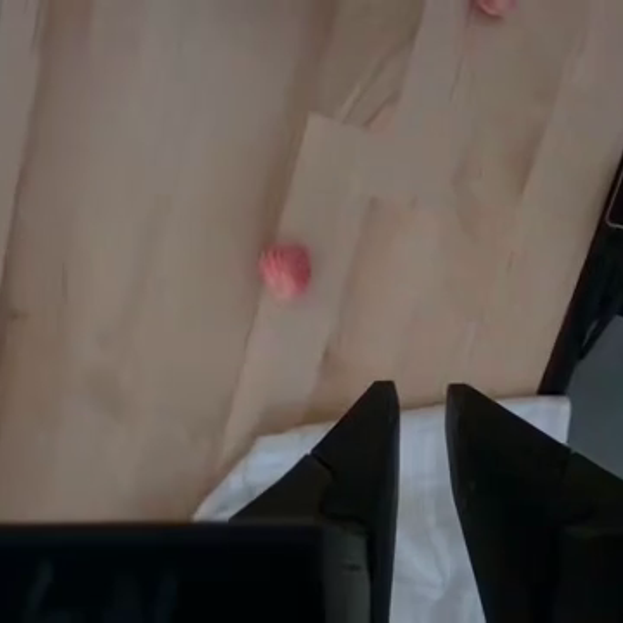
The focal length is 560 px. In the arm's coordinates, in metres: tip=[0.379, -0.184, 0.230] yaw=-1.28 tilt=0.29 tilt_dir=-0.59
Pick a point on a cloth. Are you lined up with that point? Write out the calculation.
Cloth: pixel (433, 597)
Where the gripper would land: (306, 288)
Error right in the image ≈ 0.081 m
Error up in the image ≈ -0.213 m
Image right, in the arm's axes = (cos(yaw), sin(yaw)) = (cos(-1.28), sin(-1.28)) = (0.287, -0.958)
Image up, in the arm's axes = (-sin(yaw), cos(yaw)) = (0.958, 0.287)
Move = error right × image right + error up × image up = 0.081 × (0.287, -0.958) + (-0.213) × (0.958, 0.287) = (-0.181, -0.139) m
Goal = tip + move = (0.379, -0.184) + (-0.181, -0.139) = (0.198, -0.323) m
Length of the move = √((-0.181)² + (-0.139)²) = 0.228 m
Lined up (within 0.02 m)? 0.228 ≥ 0.02, so no
